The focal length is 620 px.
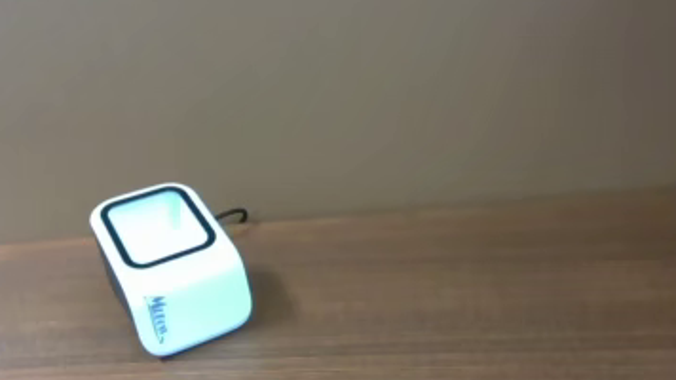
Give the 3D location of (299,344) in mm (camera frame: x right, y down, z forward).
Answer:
(-28, 111, 434)

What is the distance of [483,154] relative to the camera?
2.034 ft

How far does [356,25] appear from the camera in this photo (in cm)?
56.8

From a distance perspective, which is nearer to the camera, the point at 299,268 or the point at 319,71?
the point at 299,268

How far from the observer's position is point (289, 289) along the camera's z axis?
1.663 feet

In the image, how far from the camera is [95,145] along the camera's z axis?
0.607 m

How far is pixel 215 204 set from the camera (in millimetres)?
635

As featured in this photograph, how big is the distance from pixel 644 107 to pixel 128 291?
19.28 inches

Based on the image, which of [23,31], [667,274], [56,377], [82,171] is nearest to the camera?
[56,377]

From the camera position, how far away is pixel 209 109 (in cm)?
59.5

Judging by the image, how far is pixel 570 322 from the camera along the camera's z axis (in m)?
0.438

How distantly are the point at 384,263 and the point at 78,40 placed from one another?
0.350m

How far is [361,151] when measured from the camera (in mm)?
615

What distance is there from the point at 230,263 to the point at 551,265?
25.9cm

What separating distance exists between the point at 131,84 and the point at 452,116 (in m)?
0.308

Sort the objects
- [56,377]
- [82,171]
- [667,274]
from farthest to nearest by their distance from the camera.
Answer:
[82,171] → [667,274] → [56,377]

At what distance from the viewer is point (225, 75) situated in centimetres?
58.2

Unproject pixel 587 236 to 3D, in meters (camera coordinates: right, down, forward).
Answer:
(0.213, 0.041, 0.554)

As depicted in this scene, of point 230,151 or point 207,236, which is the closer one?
point 207,236

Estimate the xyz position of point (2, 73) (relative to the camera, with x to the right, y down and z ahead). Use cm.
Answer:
(-32.6, -11.4, 57.7)

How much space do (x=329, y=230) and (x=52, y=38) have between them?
1.053ft

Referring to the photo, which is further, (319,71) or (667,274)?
(319,71)

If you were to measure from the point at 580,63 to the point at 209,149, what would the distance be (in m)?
0.352
